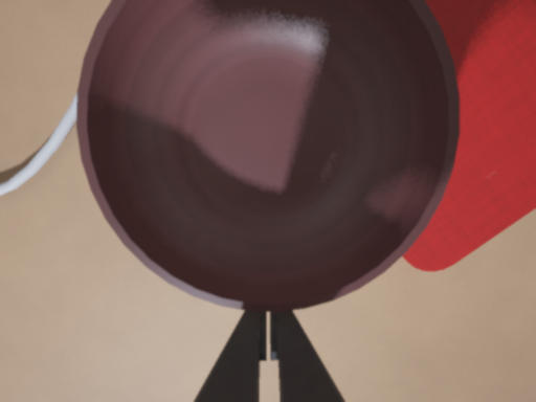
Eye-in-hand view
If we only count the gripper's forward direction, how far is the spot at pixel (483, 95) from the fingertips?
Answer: 20 mm
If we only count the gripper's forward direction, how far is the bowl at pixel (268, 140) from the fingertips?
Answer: 18 mm
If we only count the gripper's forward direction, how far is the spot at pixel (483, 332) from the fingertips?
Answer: 19 mm
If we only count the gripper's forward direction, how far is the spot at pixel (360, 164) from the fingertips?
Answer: 13 mm
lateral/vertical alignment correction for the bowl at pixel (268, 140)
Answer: 0 mm to the right and 60 mm up
